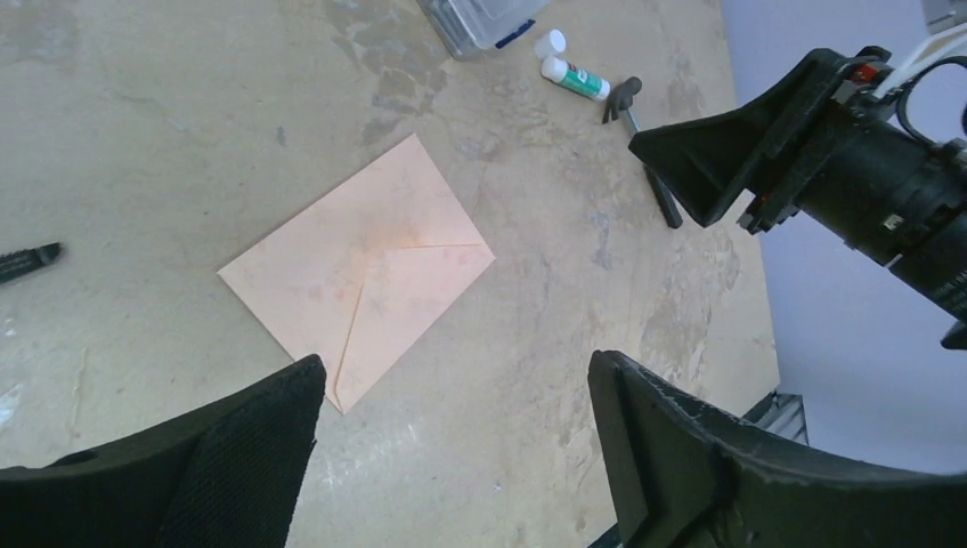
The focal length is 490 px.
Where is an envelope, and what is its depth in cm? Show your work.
Pixel: (354, 276)
Edge pixels: (280, 344), (452, 193)
Size in the image = √((452 - 280)² + (344 - 193)²) = 229 px
Physical size ≈ 15.9 cm
Depth = focal length · physical size / size in the image = 490 · 15.9 / 229 = 34.0 cm
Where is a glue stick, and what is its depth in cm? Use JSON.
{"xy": [559, 71], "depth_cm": 42.7}
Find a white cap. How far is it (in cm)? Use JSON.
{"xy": [552, 42], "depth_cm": 41.9}
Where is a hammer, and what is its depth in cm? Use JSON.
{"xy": [626, 90], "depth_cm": 48.9}
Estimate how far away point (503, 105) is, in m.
0.41
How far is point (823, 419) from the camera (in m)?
0.71
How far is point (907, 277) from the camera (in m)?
0.24
